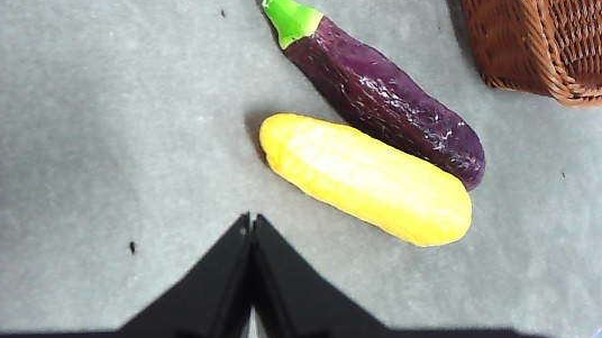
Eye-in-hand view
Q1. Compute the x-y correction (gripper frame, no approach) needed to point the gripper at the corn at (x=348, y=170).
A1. It's 5 centimeters to the right and 3 centimeters down.

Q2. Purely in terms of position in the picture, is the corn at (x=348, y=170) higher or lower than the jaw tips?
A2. In the picture, the corn at (x=348, y=170) appears higher than the jaw tips.

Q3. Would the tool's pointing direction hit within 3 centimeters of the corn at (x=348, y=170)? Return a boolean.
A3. False

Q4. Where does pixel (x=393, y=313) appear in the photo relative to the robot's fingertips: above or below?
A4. Pixel (x=393, y=313) appears below the robot's fingertips in the photo.

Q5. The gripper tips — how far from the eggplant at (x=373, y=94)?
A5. I estimate 16 centimeters.

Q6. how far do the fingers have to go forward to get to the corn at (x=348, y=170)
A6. Estimated 10 centimeters.

